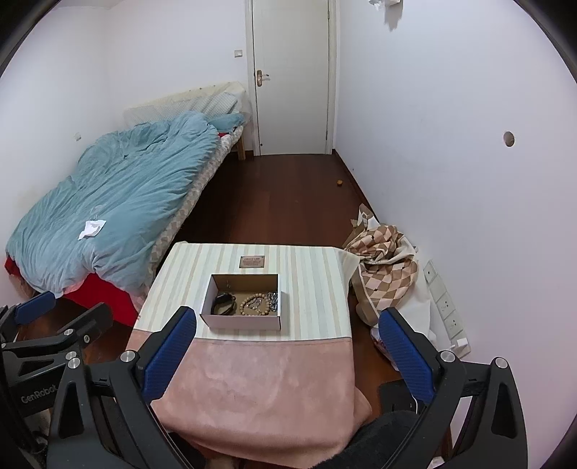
distance camera the striped table @ [310, 289]
(Unit: centimeters)
59.1 cm
Give me the range from the camera to the small brown card @ [252, 262]. (Unit: centimeters)
66.6 cm
Figure out whether the small open cardboard box @ [239, 321] or the spot at pixel [424, 285] is nearer the camera.
The small open cardboard box @ [239, 321]
Compute the depth of the spot at pixel [448, 128] in camera coordinates. (Unit: centimeters)
58.4 cm
The spot at pixel [153, 270] vs the spot at pixel [114, 187]: is the first one farther from the camera? True or false?
False
Please determine how far apart the spot at pixel [153, 270] and the striped table @ [310, 289] are. (Unit: centimeters)
56.4 cm
